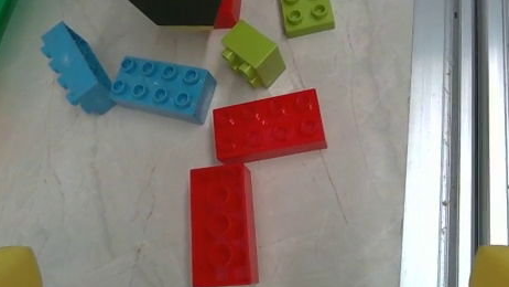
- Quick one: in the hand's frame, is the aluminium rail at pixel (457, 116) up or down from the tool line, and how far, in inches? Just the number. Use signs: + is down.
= 1.7
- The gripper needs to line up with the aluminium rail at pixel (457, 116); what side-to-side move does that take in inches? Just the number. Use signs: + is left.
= -4.7
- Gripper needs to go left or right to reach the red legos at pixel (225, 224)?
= left
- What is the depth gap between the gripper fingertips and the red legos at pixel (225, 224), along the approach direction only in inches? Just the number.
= 4.5
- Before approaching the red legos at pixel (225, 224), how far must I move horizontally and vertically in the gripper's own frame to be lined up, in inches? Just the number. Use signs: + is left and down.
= (0.6, 3.5)
